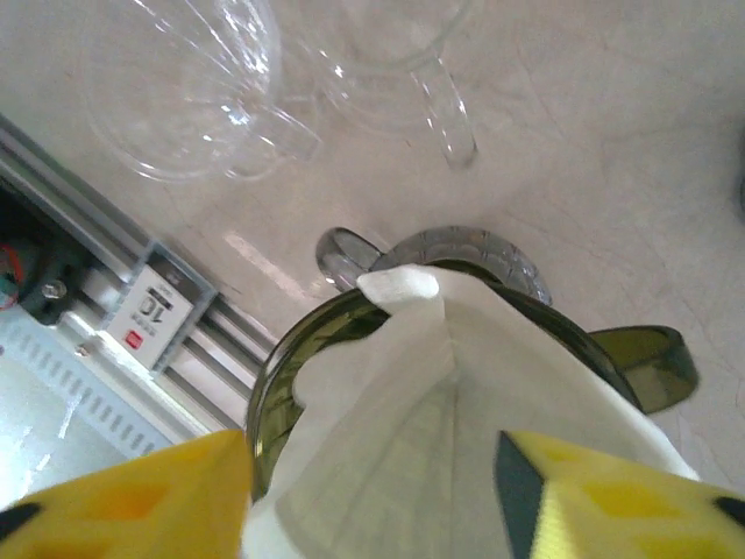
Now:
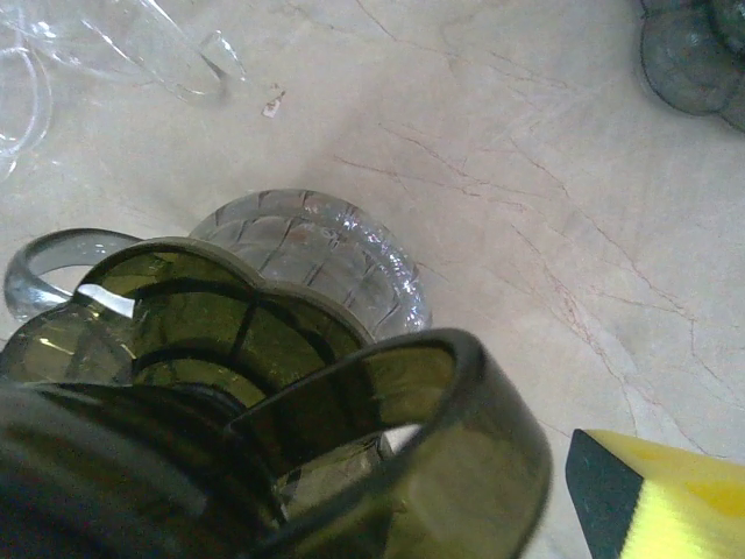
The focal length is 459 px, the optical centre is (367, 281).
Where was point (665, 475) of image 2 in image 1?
on the gripper
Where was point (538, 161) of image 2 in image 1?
[650, 244]
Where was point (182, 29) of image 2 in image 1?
[421, 105]
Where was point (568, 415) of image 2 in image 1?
hidden
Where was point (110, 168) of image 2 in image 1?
[342, 184]
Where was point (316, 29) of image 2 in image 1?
[514, 124]
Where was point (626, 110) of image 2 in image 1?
[722, 222]
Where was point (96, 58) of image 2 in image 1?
[355, 111]
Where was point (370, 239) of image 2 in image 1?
[525, 272]
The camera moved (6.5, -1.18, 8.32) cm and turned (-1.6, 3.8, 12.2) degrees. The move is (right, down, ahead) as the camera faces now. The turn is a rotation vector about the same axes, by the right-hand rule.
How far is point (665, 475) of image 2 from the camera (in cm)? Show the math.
In image 1: it moves with the camera, so can't triangulate
Depth by eye: about 6.9 cm
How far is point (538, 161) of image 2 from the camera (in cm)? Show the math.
In image 1: (650, 244)
Lens distortion: small
Without the rotation = (650, 244) rotated by (1.6, -3.8, -12.2) degrees = (596, 179)
Shift in x = 596 - 538 = 58 px
Pixels from centre = 596 - 367 = 229 px
Depth = (focal length * move right - pixels from centre * move ahead) / shift = (459 * 6.5 - 229 * 8.32) / 58 = (2983.5 - 1905.28) / 58 = 1078.22 / 58 = 18.6 cm
